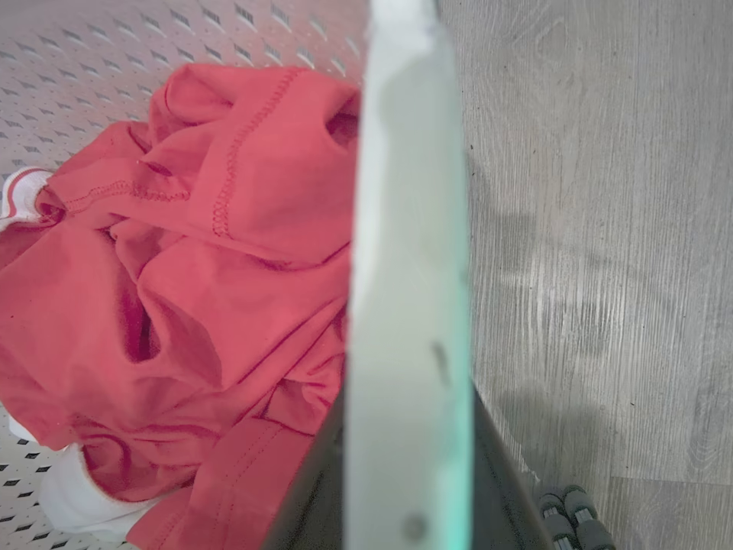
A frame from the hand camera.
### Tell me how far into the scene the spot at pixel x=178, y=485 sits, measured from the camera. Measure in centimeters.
It's about 16.8cm away.

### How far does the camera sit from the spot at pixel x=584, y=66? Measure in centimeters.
31.6cm, roughly.

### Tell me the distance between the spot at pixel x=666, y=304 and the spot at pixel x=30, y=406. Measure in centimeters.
It's about 43.3cm.

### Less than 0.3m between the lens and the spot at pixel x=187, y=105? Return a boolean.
true

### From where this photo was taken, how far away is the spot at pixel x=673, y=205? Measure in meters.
Its depth is about 0.298m.

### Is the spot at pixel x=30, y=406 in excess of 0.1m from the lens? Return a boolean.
true

